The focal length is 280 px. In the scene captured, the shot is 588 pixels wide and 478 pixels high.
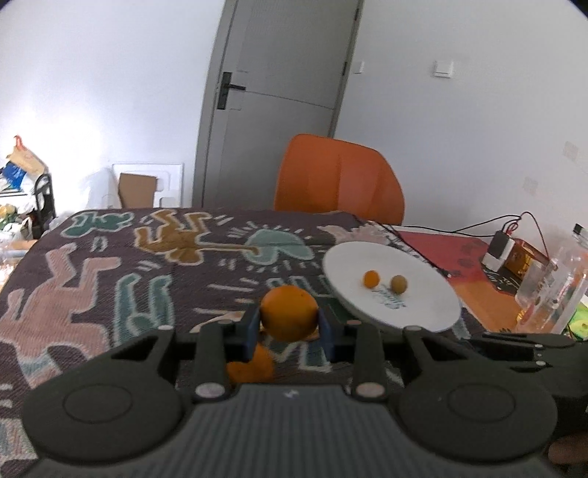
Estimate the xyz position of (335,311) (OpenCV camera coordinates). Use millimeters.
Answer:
(55, 81, 325)

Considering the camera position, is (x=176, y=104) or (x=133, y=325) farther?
(x=176, y=104)

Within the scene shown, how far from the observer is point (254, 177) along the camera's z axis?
174.3 cm

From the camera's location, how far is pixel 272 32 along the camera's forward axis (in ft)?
4.24

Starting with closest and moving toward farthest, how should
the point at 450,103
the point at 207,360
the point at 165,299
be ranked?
the point at 207,360 → the point at 165,299 → the point at 450,103

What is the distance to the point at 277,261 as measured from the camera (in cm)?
40.0

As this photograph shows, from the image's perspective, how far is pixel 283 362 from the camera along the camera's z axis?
246 mm

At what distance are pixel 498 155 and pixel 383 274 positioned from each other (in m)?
0.77

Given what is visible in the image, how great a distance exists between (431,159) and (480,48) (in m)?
0.58

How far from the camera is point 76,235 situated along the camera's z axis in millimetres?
334

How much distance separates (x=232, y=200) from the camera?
1.77m

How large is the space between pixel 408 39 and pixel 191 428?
5.311 feet

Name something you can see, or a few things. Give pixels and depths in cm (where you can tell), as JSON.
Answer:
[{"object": "brownish fruit", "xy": [399, 284], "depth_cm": 37.4}, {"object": "white plate", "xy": [415, 313], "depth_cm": 34.4}, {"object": "small box", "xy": [513, 254], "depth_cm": 60.3}, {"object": "orange chair", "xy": [338, 180], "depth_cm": 88.4}, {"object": "small orange fruit", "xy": [371, 278], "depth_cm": 37.4}, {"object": "clear container", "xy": [551, 294]}]

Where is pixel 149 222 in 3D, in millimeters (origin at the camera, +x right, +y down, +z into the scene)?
(-240, -39, 422)

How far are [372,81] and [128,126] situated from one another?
4.828 ft

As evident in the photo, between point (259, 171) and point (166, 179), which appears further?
point (259, 171)

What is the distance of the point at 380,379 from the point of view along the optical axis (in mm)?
64

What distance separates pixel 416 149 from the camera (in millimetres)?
1113
